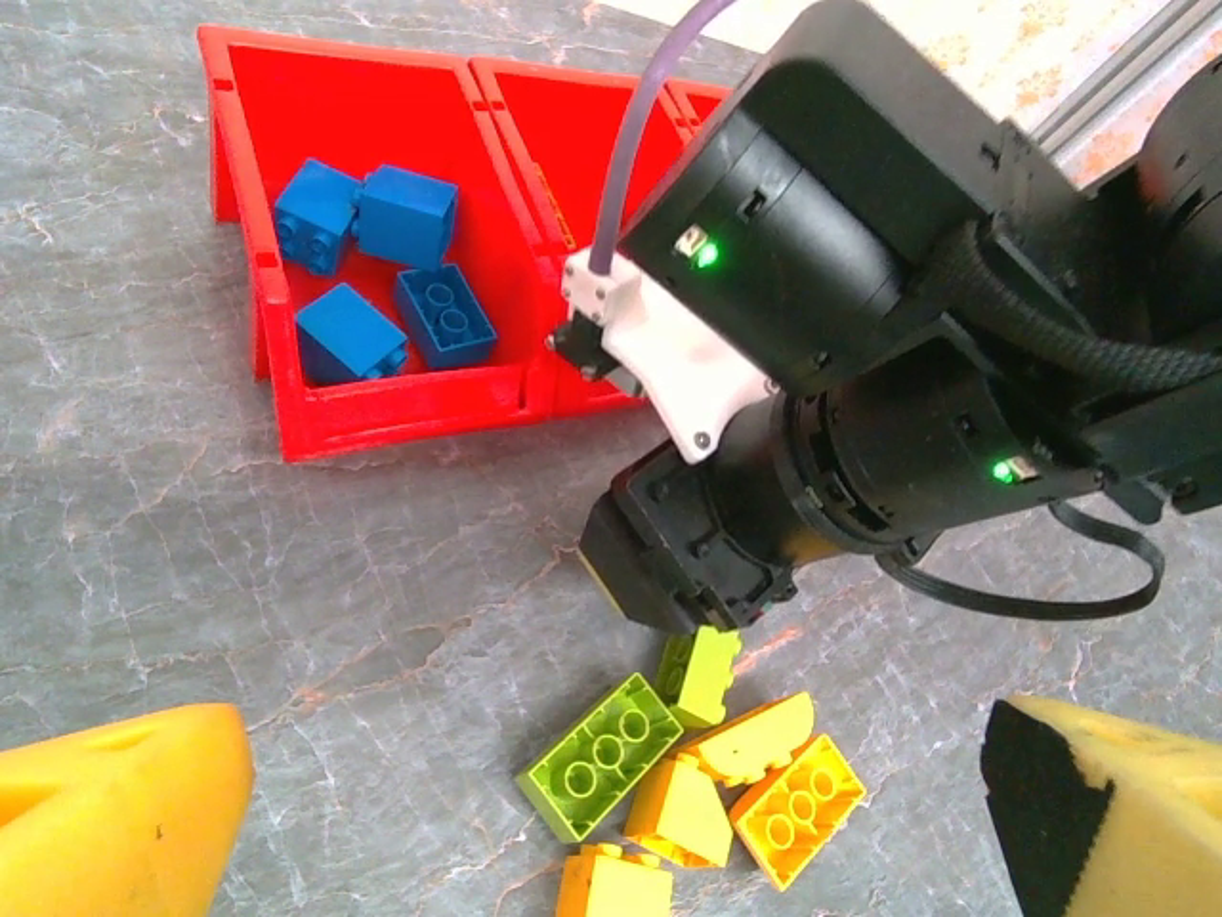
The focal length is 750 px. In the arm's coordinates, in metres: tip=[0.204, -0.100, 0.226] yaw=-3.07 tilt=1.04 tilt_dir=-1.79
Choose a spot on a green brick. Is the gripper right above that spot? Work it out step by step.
Green brick: at (592, 768)
Where the gripper would land: (352, 837)
Error right in the image ≈ 0.083 m
Error up in the image ≈ 0.025 m
Image right, in the arm's axes = (cos(yaw), sin(yaw)) = (cos(-3.07), sin(-3.07)) = (-0.997, -0.072)
Image up, in the arm's axes = (-sin(yaw), cos(yaw)) = (0.072, -0.997)
Move = error right * image right + error up * image up = 0.083 * (-0.997, -0.072) + 0.025 * (0.072, -0.997) = (-0.081, -0.031) m
Target = tip + move = (0.204, -0.100) + (-0.081, -0.031) = (0.123, -0.131) m
Length of the move = sqrt((-0.081)^2 + (-0.031)^2) = 0.087 m
Lined up (within 0.02 m)? 0.087 >= 0.02, so no
